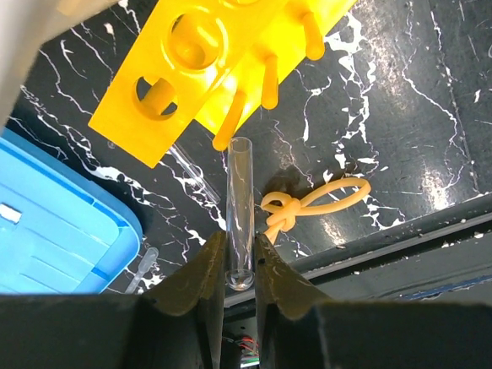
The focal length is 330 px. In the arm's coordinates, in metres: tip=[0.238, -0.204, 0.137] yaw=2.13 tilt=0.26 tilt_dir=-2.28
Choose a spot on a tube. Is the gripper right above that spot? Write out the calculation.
Tube: pixel (240, 199)
Where the gripper would land: (240, 236)
Offset right in the image ≈ 0.000 m
Offset up in the image ≈ 0.014 m
Image right, in the arm's axes = (cos(yaw), sin(yaw)) = (cos(2.13), sin(2.13)) = (-0.531, 0.848)
Image up, in the arm's axes = (-sin(yaw), cos(yaw)) = (-0.848, -0.531)
Move = offset right × image right + offset up × image up = 0.000 × (-0.531, 0.848) + 0.014 × (-0.848, -0.531) = (-0.012, -0.007) m
Target = tip + move = (0.238, -0.204) + (-0.012, -0.007) = (0.226, -0.211) m
Length of the move = √((-0.012)² + (-0.007)²) = 0.014 m
Lined up (within 0.02 m)? 0.014 < 0.02, so yes
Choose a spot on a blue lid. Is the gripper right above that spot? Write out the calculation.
Blue lid: pixel (52, 233)
Where the gripper would land: (240, 236)
Offset right in the image ≈ -0.203 m
Offset up in the image ≈ -0.127 m
Image right, in the arm's axes = (cos(yaw), sin(yaw)) = (cos(2.13), sin(2.13)) = (-0.531, 0.848)
Image up, in the arm's axes = (-sin(yaw), cos(yaw)) = (-0.848, -0.531)
Move = offset right × image right + offset up × image up = -0.203 × (-0.531, 0.848) + (-0.127) × (-0.848, -0.531) = (0.215, -0.105) m
Target = tip + move = (0.238, -0.204) + (0.215, -0.105) = (0.453, -0.309) m
Length of the move = √(0.215² + (-0.105)²) = 0.239 m
Lined up (within 0.02 m)? 0.239 ≥ 0.02, so no
